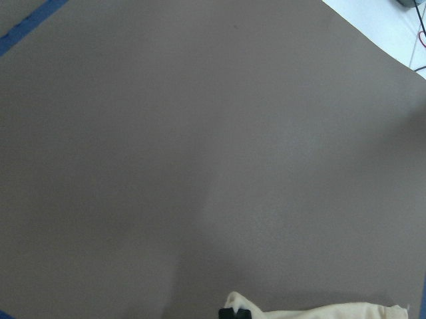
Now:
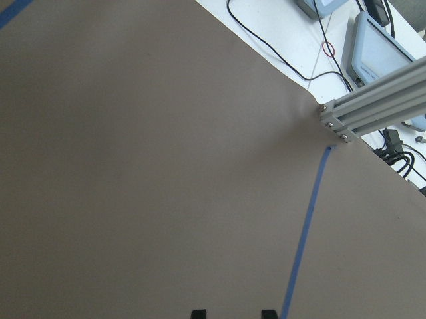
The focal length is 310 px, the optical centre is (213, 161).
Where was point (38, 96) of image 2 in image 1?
[113, 67]
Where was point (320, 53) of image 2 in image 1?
[416, 44]
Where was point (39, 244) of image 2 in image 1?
[108, 244]
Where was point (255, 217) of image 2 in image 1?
[368, 229]
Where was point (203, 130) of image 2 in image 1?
[300, 116]
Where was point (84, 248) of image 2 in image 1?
[162, 252]
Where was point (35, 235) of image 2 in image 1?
[104, 232]
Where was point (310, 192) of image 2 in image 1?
out of view
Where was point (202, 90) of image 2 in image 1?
[297, 69]
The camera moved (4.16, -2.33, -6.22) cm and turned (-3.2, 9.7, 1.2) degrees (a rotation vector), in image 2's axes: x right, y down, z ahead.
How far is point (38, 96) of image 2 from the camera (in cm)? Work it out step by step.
In image 1: (113, 67)
Lens distortion: small
Corrected for the turn = (113, 67) rotated by (3.2, -9.7, -1.2) degrees = (46, 43)
Disparity in y = 43 - 96 = -53 px
Pixels from centre = 43 - 161 = -118 px
Depth = (focal length · move down - pixels from centre · move ahead) / disparity = (310 · (-2.33) - (-118) · (-6.22)) / (-53) = (-722.3 - 733.96) / (-53) = -1456.26 / (-53) = 27.5 cm
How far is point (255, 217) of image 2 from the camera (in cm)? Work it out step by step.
In image 1: (368, 229)
Lens distortion: small
Corrected for the turn = (368, 229) rotated by (3.2, -9.7, -1.2) degrees = (307, 205)
Disparity in x = 307 - 255 = 52 px
Pixels from centre = 307 - 213 = 94 px
Depth = (focal length · move right - pixels from centre · move ahead) / disparity = (310 · 4.16 - 94 · (-6.22)) / 52 = (1289.6 - (-584.68)) / 52 = 1874.28 / 52 = 36.0 cm
